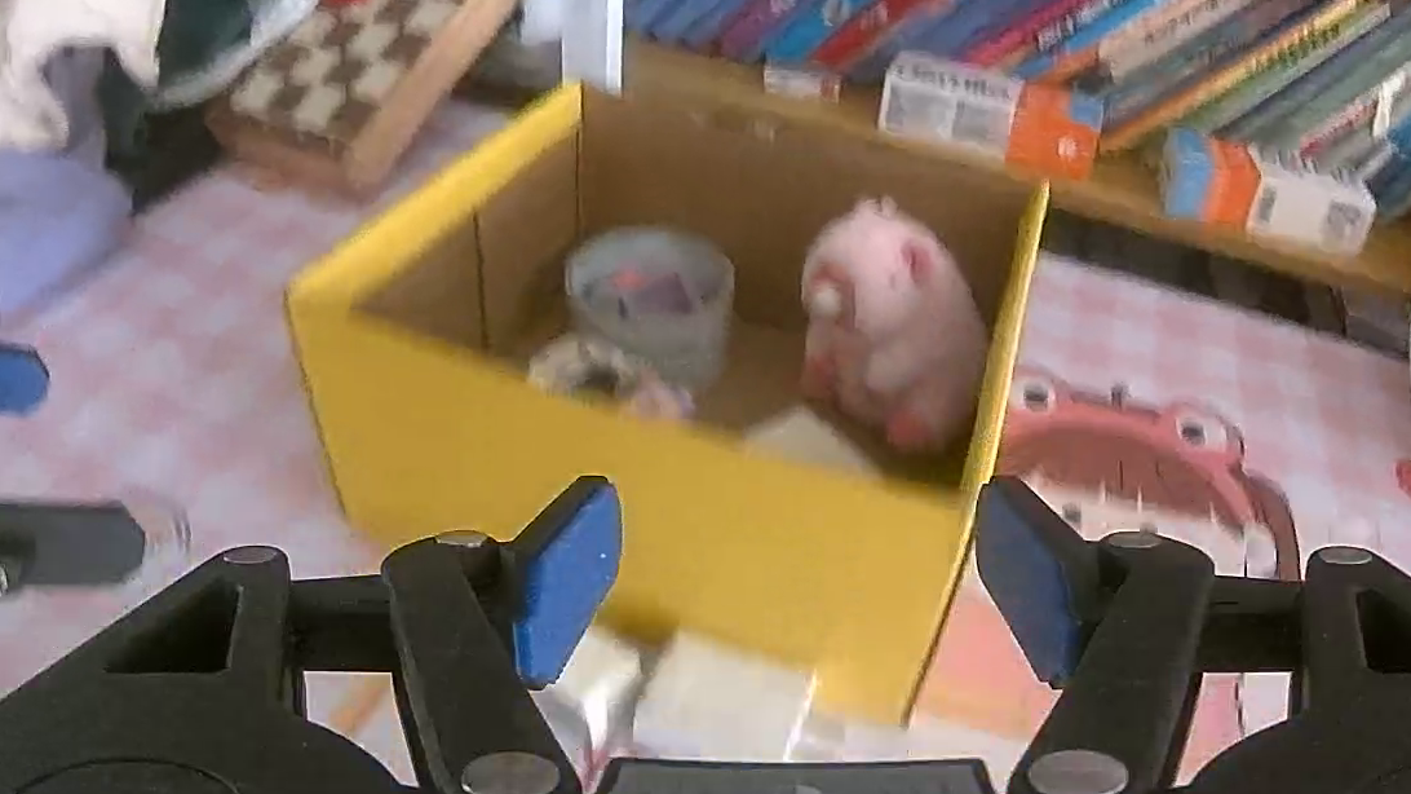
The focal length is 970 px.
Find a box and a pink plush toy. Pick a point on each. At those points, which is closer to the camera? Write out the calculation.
Box: pixel (821, 569), depth: about 27.8 cm
Pink plush toy: pixel (899, 342), depth: about 39.9 cm
Comparison: 27.8 < 39.9
Answer: box
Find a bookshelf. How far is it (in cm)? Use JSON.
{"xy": [1122, 184], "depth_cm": 61.3}
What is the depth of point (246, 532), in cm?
35.0
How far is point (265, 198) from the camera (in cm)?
57.1
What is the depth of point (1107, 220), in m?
0.601
